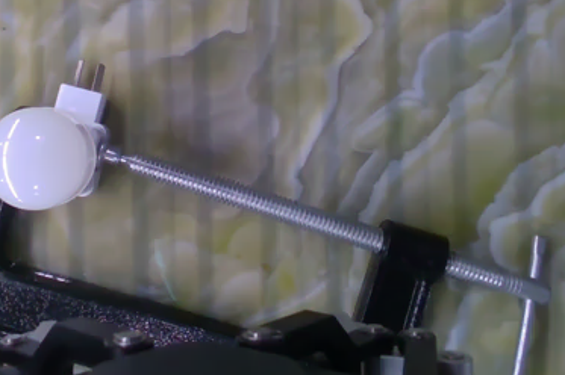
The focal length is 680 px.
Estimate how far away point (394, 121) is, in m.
0.428
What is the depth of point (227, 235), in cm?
42.6
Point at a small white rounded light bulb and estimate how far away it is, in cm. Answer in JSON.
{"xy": [40, 156], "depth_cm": 31.9}
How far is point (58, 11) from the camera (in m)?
0.425
